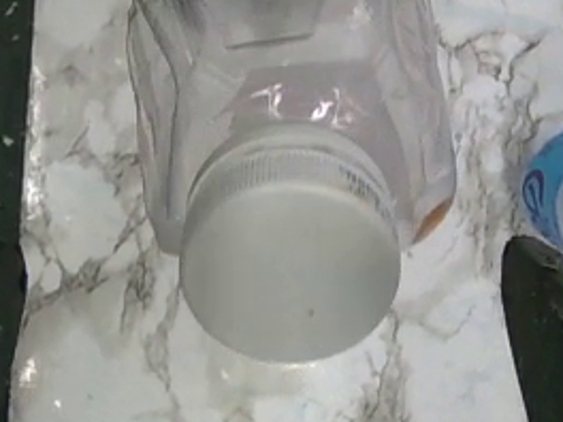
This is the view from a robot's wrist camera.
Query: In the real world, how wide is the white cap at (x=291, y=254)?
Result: ~3.8 cm
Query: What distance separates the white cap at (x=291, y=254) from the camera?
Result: ~14.7 cm
